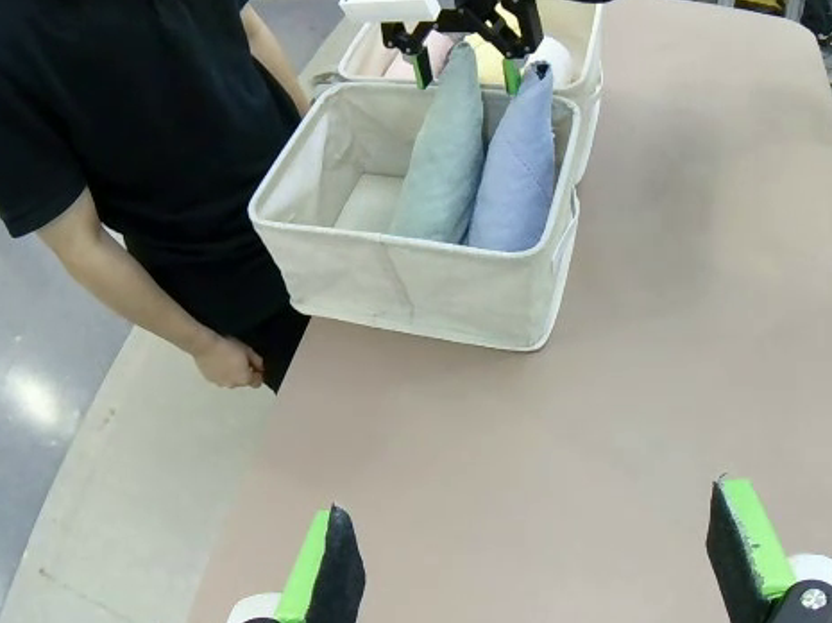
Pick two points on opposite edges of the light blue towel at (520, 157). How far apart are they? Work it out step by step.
Real span ≈ 6.4 cm
Edge pixels: (489, 150), (554, 165)
Apparent span = sqrt((554 - 489)^2 + (165 - 150)^2) = 67 px
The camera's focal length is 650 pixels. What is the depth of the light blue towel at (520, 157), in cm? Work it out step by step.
Distance = focal length * real span / apparent span = 650 * 6.4 / 67 = 62.1 cm
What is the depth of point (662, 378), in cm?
59.6
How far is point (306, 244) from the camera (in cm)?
57.0
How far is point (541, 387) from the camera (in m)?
0.603
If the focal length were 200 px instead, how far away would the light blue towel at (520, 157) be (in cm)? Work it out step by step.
Distance = focal length * real span / apparent span = 200 * 6.4 / 67 = 19.1 cm
